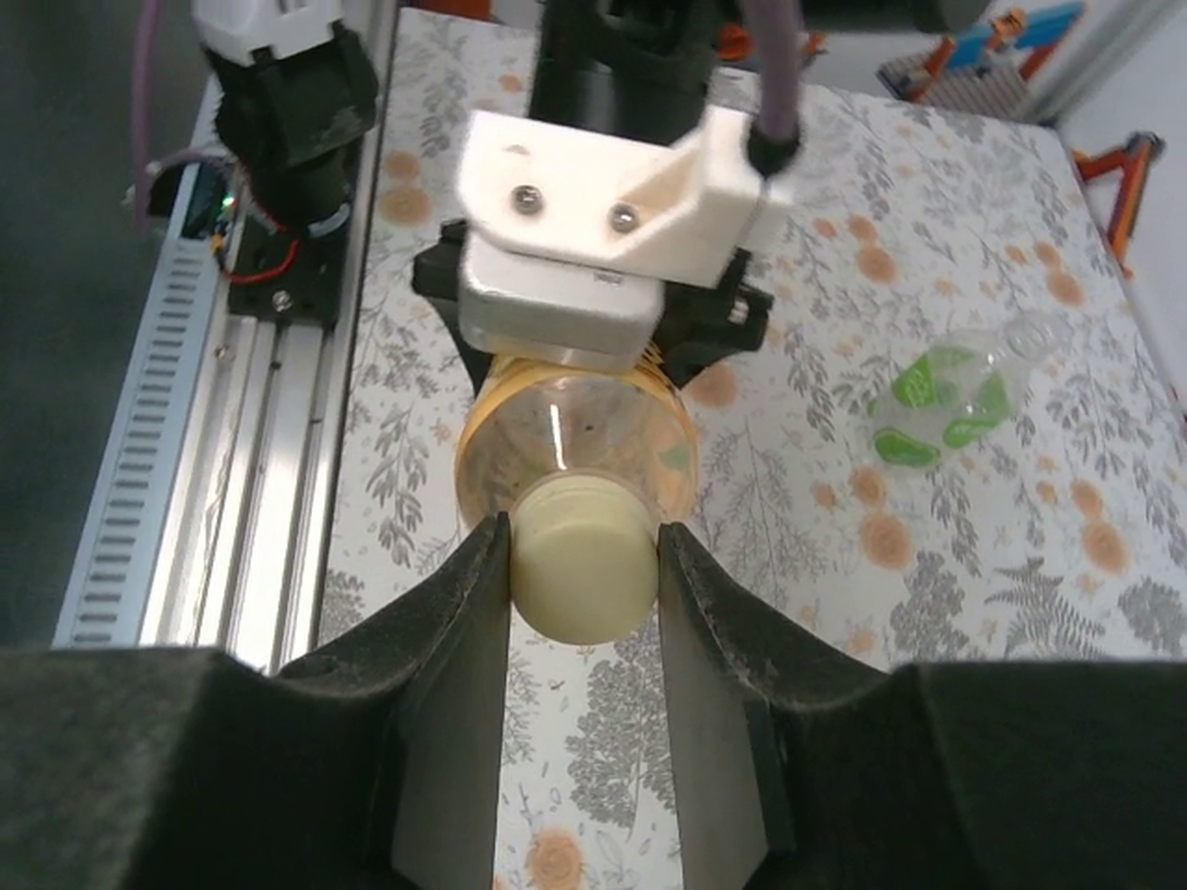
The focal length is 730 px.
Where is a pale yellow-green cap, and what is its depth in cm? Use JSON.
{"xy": [583, 572], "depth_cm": 14.0}
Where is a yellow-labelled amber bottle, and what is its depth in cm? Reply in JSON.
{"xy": [575, 440], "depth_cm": 16.8}
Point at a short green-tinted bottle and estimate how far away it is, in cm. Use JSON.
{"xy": [946, 397], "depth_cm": 46.6}
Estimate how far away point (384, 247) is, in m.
0.54
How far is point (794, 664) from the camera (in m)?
0.08
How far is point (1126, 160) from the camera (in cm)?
75.9
